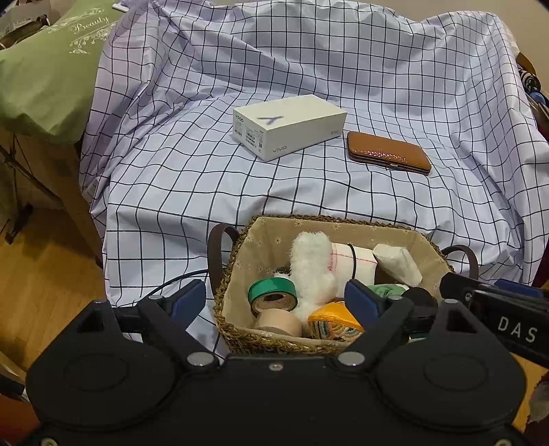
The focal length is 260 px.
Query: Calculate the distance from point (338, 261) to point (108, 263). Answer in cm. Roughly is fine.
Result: Approximately 31 cm.
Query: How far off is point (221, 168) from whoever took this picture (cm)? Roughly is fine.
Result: Roughly 35 cm from the viewpoint.
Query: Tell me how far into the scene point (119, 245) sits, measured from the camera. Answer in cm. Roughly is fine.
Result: The depth is 31 cm.
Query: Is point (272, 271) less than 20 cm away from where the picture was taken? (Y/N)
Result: N.
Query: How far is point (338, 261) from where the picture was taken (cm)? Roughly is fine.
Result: The camera is 28 cm from point (338, 261).
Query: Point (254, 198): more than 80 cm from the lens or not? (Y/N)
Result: N.
